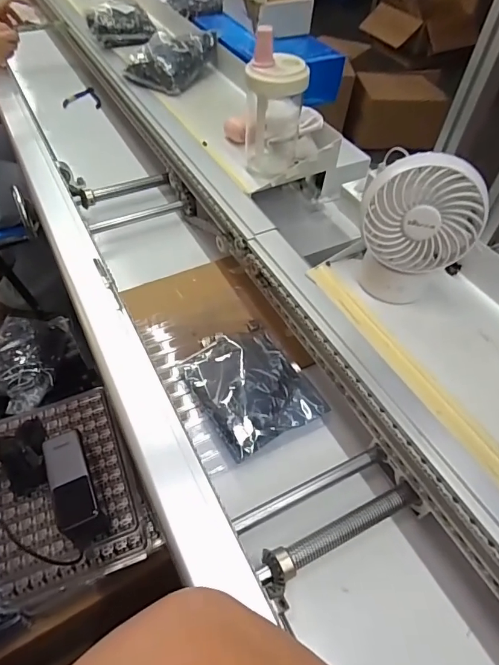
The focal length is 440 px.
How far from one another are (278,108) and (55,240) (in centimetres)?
37.5

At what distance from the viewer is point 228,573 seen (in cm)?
33.0

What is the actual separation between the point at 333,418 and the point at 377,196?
255 millimetres

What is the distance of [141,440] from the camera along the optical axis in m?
0.387

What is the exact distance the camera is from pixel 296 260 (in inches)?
21.49

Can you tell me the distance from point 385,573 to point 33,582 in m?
0.415

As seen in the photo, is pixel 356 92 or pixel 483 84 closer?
pixel 483 84

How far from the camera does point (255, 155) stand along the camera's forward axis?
2.141 ft

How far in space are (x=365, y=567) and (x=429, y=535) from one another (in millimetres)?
72

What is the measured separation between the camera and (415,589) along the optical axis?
44.1 cm

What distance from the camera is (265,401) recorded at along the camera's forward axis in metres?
0.517

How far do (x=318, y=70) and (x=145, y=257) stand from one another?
478mm

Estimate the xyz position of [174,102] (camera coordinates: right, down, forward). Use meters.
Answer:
(-0.136, -0.415, 0.792)

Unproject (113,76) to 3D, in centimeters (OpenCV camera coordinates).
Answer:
(-27.3, -51.1, 86.9)

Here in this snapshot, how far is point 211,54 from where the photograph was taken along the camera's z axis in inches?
33.69

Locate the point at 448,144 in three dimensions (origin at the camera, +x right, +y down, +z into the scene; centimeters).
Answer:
(31.5, -30.1, 72.9)

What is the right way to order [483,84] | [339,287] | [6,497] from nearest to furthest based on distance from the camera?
[339,287] < [6,497] < [483,84]

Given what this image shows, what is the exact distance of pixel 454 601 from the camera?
425 mm

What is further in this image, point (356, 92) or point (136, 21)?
point (356, 92)

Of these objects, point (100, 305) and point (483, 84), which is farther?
point (483, 84)

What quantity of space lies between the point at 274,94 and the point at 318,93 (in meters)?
0.322

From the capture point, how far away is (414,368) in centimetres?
45.3

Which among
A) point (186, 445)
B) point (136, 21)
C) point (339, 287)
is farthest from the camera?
point (136, 21)
